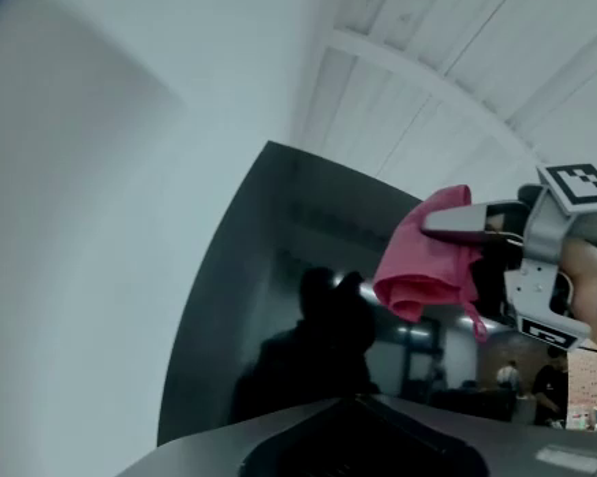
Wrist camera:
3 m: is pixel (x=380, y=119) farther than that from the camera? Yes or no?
No
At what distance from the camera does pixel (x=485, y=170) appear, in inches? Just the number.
50
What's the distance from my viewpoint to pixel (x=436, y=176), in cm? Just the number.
155
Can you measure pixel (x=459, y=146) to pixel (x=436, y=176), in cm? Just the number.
34
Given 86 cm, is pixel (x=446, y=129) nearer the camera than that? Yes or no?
No
